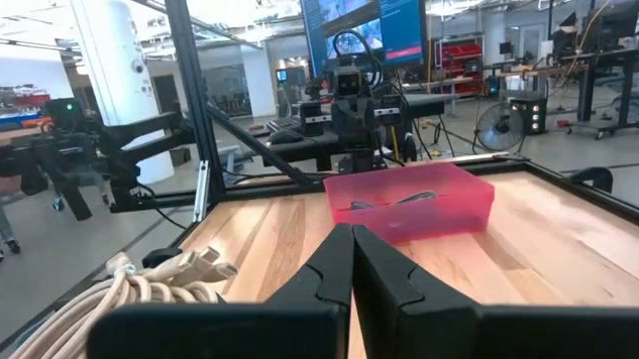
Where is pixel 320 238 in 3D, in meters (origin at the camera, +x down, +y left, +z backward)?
(0.100, -0.002, -0.554)

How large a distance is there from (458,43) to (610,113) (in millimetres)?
2289

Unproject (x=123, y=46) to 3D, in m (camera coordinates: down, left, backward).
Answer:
(-1.494, 2.205, -3.679)

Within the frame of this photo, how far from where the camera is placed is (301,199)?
751 millimetres

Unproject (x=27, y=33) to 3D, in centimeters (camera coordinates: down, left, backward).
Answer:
(-175.9, 352.1, -395.5)

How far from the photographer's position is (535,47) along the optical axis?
190.49 inches

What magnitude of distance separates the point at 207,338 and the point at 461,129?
5178 mm

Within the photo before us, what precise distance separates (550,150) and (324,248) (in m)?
4.706

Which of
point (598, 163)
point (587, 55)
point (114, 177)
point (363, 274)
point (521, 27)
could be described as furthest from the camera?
point (521, 27)

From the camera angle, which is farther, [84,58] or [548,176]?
[84,58]

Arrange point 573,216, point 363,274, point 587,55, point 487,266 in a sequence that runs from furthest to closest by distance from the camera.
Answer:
1. point 587,55
2. point 573,216
3. point 487,266
4. point 363,274

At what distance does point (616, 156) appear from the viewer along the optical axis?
11.210ft

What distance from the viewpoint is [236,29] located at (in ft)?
15.304

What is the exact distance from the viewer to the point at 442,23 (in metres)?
4.969

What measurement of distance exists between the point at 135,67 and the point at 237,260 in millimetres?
4117

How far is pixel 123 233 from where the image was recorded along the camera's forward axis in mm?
2855

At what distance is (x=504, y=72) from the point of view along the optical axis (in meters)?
4.943

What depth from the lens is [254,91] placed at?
4.922 meters

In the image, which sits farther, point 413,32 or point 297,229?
point 413,32

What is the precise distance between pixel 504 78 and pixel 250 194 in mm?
5416

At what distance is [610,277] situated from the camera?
1.221 ft

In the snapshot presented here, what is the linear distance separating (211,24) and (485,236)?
4947mm

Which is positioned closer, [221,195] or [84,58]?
[221,195]
